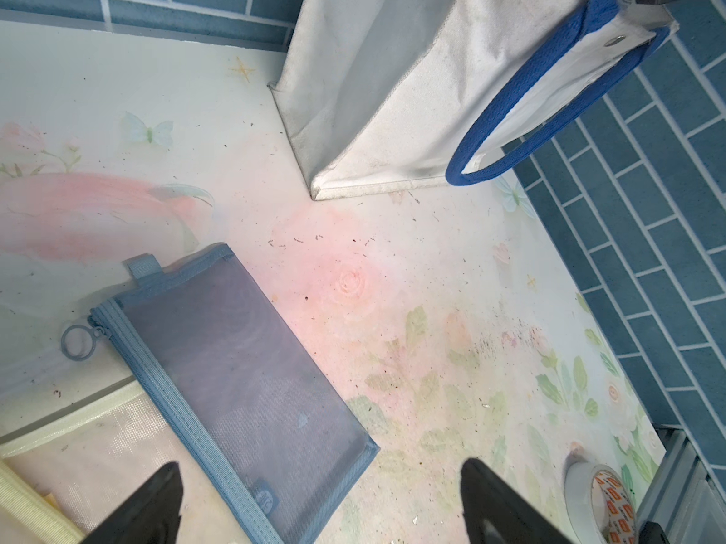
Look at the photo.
gripper translation to the canvas bag near (411, 84) - 0.07 m right, then 0.12 m up, then 0.22 m forward
